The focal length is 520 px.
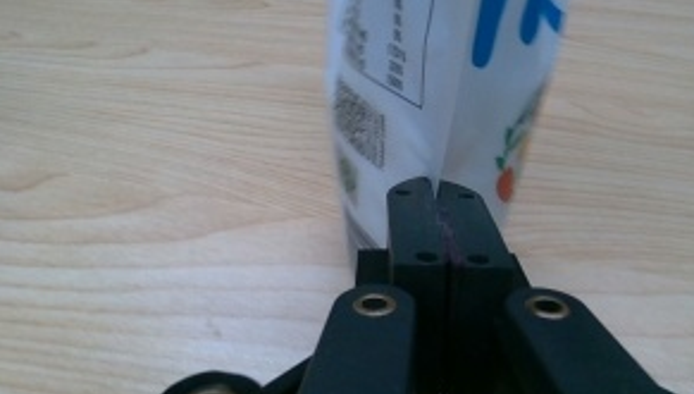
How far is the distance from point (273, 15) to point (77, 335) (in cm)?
20.9

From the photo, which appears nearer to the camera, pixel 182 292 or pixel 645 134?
pixel 182 292

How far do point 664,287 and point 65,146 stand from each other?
0.246 m

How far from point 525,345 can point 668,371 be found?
114 mm

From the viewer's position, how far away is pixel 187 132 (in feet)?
0.780

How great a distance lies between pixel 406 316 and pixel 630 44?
26.7cm

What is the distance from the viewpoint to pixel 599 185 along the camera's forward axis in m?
0.200

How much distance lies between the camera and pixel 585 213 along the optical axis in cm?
19.0

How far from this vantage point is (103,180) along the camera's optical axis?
220 millimetres

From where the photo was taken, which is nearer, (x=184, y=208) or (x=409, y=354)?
(x=409, y=354)

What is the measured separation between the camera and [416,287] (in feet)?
0.258

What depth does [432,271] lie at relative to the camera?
0.257ft

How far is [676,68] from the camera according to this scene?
25.2 centimetres

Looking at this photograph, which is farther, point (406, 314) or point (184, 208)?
point (184, 208)

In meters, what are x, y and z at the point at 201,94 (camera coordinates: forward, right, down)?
(0.259, -0.070, -0.050)

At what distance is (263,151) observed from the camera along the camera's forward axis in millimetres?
226

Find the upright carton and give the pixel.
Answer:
(444,51)

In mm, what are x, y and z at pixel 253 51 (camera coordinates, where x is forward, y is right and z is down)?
(283, -49, -78)
